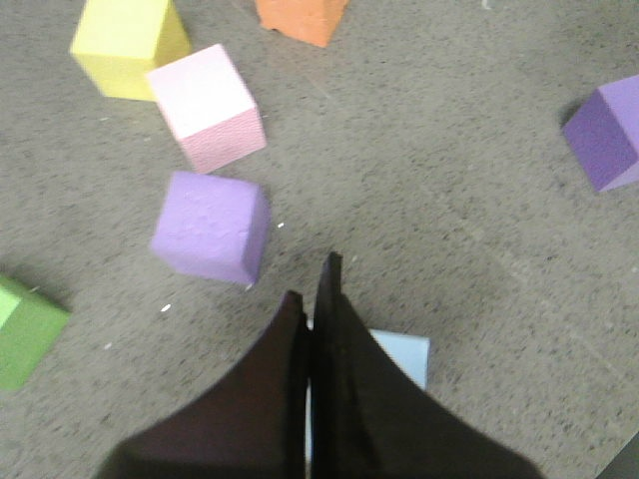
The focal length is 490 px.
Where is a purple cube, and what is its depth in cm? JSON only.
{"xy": [212, 230], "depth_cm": 31.4}
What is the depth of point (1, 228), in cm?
38.0
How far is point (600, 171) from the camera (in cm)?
36.6
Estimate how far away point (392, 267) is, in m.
0.364
